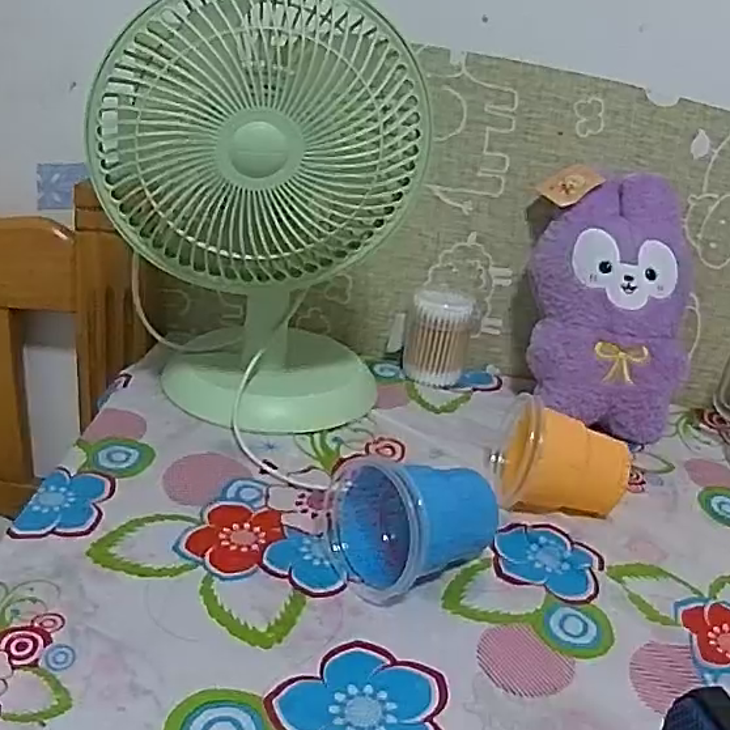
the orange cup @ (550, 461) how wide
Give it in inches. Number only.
2.5
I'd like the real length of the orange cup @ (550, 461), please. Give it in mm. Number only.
95
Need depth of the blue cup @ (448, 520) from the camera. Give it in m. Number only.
0.428
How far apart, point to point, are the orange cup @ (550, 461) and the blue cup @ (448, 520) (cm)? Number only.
11.1
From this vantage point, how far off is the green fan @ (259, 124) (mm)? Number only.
452
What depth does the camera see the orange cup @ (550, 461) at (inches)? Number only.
19.7
